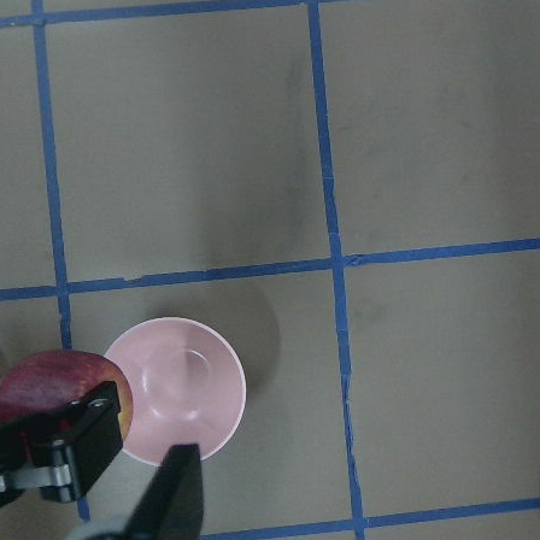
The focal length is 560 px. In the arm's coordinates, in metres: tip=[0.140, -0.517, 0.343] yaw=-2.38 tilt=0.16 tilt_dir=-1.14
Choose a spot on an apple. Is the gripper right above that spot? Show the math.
Apple: pixel (47, 380)
Where the gripper would land: (325, 336)
Gap right in the image ≈ -0.163 m
Gap up in the image ≈ -0.002 m
Image right, in the arm's axes = (cos(yaw), sin(yaw)) = (cos(-2.38), sin(-2.38)) = (-0.724, -0.690)
Image up, in the arm's axes = (-sin(yaw), cos(yaw)) = (0.690, -0.724)
Move = gap right × image right + gap up × image up = -0.163 × (-0.724, -0.690) + (-0.002) × (0.690, -0.724) = (0.117, 0.114) m
Goal = tip + move = (0.140, -0.517) + (0.117, 0.114) = (0.257, -0.403) m
Distance to move = √(0.117² + 0.114²) = 0.163 m
Lined up (within 0.02 m)? 0.163 ≥ 0.02, so no
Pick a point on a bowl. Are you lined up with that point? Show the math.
Bowl: pixel (183, 371)
Where the gripper would land: (325, 336)
Gap right in the image ≈ -0.125 m
Gap up in the image ≈ -0.027 m
Image right, in the arm's axes = (cos(yaw), sin(yaw)) = (cos(-2.38), sin(-2.38)) = (-0.724, -0.690)
Image up, in the arm's axes = (-sin(yaw), cos(yaw)) = (0.690, -0.724)
Move = gap right × image right + gap up × image up = -0.125 × (-0.724, -0.690) + (-0.027) × (0.690, -0.724) = (0.072, 0.106) m
Goal = tip + move = (0.140, -0.517) + (0.072, 0.106) = (0.212, -0.411) m
Distance to move = √(0.072² + 0.106²) = 0.128 m
Lined up (within 0.02 m)? 0.128 ≥ 0.02, so no
